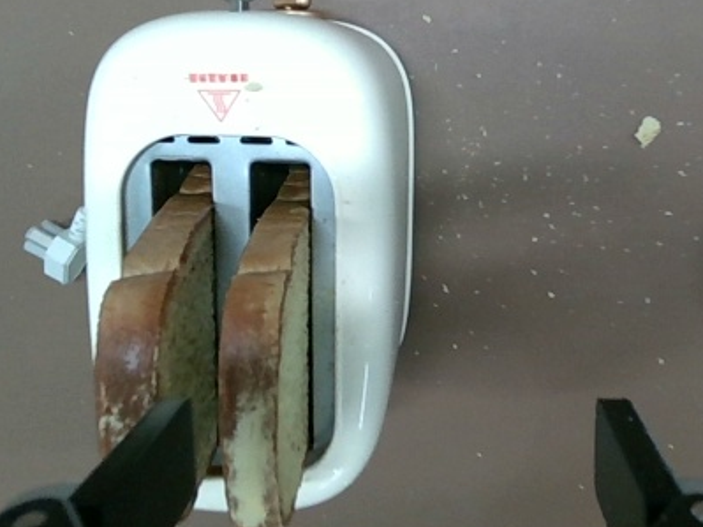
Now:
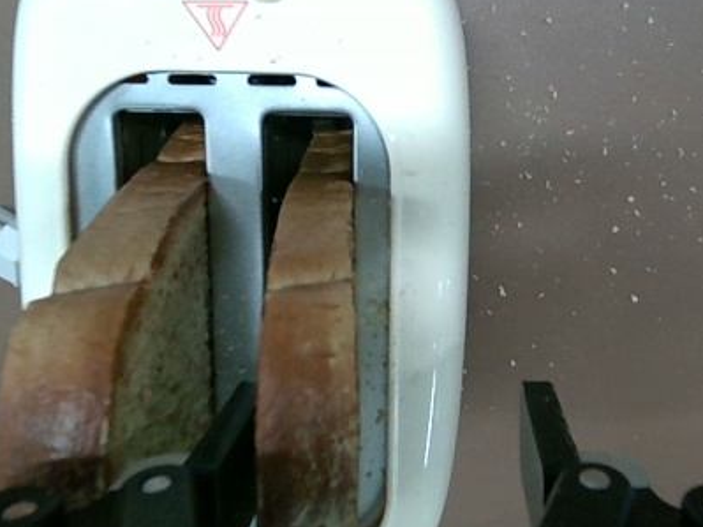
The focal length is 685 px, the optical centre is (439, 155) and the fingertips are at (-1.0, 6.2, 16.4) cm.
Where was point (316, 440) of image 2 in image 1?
[252, 358]
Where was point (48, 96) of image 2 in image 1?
[108, 151]
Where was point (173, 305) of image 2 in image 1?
[192, 288]
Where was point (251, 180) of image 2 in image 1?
[242, 206]
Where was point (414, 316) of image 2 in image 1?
[352, 298]
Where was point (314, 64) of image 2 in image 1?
[284, 130]
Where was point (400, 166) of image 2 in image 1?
[340, 197]
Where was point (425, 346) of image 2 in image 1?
[359, 320]
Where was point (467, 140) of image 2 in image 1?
[390, 177]
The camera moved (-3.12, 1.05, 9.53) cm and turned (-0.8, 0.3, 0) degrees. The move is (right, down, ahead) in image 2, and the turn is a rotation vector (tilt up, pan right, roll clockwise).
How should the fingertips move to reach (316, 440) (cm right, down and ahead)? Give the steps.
In image 1: (252, 358)
Lens distortion: small
Without the rotation = (252, 358) rotated by (0.8, -0.3, 0) degrees = (249, 348)
Shift in y = 348 - 440 = -92 px
Pixels from centre = 348 - 155 = 193 px
Depth = (focal length · move down - pixels from centre · move ahead) / shift = (685 · 1.05 - 193 · 9.53) / (-92) = (719.25 - 1839.29) / (-92) = -1120.04 / (-92) = 12.2 cm
Right of the camera = (x - centre x) · depth / focal length = (316 - 439) · 12.2 / 685 = -2.2 cm
Down from the camera = (y - centre y) · depth / focal length = (440 - 155) · 12.2 / 685 = 5.1 cm
From the fingertips = (right, down, depth) - fingertips = (-2.2, 5.1, 12.2) - (-1.0, 6.2, 16.4) = (-1.2, -1.1, -4.2) cm
Between the fingers? maybe
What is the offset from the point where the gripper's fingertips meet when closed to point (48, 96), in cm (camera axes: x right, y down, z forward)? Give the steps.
In image 1: (108, 151)
Lens distortion: small
Without the rotation = (108, 151) rotated by (0.8, -0.3, 0) degrees = (104, 141)
Shift in x = 104 - 48 = 56 px
Pixels from centre = 104 - 439 = -335 px
Depth = (focal length · move right - pixels from centre · move ahead) / shift = (685 · (-3.12) - (-335) · 9.53) / 56 = (-2137.2 - (-3192.55)) / 56 = 1055.35 / 56 = 18.8 cm
Right of the camera = (x - centre x) · depth / focal length = (48 - 439) · 18.8 / 685 = -10.7 cm
Down from the camera = (y - centre y) · depth / focal length = (96 - 155) · 18.8 / 685 = -1.6 cm
From the fingertips = (right, down, depth) - fingertips = (-10.7, -1.6, 18.8) - (-1.0, 6.2, 16.4) = (-9.7, -7.8, 2.4) cm
Between the fingers? no
